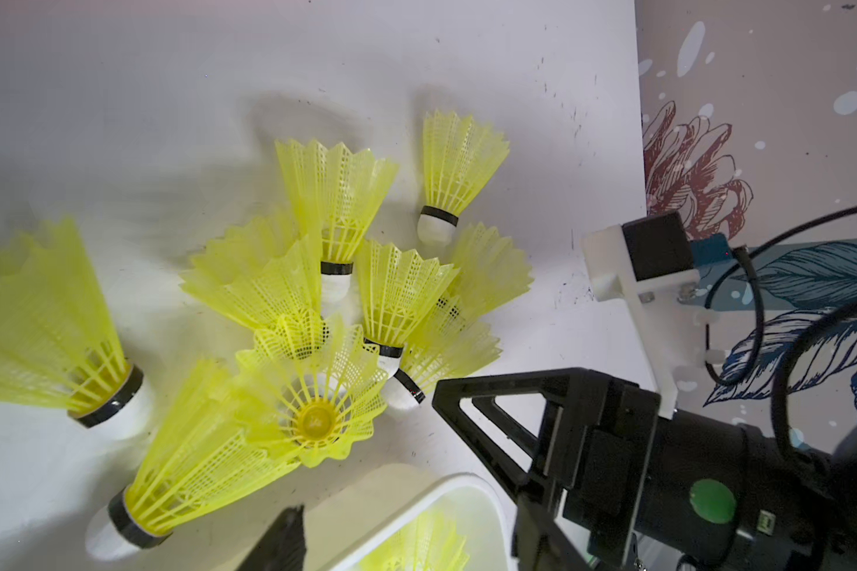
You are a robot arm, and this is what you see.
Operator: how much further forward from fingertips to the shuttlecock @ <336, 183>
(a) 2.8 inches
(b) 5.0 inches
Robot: (b)
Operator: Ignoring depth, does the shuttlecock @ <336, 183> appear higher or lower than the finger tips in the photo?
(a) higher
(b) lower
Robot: (a)
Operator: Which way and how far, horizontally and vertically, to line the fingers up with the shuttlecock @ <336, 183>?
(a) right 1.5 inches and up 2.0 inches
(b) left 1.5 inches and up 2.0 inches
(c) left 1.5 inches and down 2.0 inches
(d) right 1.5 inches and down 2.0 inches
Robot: (b)
